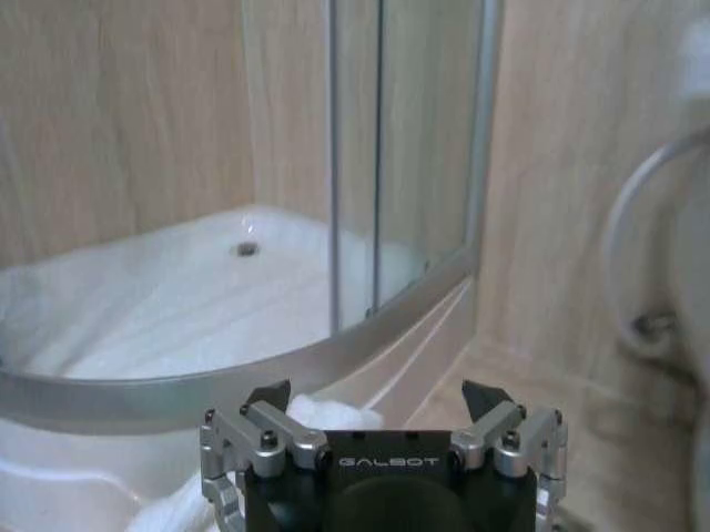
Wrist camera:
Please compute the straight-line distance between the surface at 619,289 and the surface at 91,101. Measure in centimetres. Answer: I'd say 118.4 centimetres.
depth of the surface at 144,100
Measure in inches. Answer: About 36.4 inches.
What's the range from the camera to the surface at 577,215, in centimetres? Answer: Close to 73.1 centimetres.
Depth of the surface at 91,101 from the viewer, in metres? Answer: It's about 0.838 metres away.
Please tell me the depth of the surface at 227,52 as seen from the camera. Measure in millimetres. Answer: Depth: 1076 millimetres.
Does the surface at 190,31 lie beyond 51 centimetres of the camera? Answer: yep
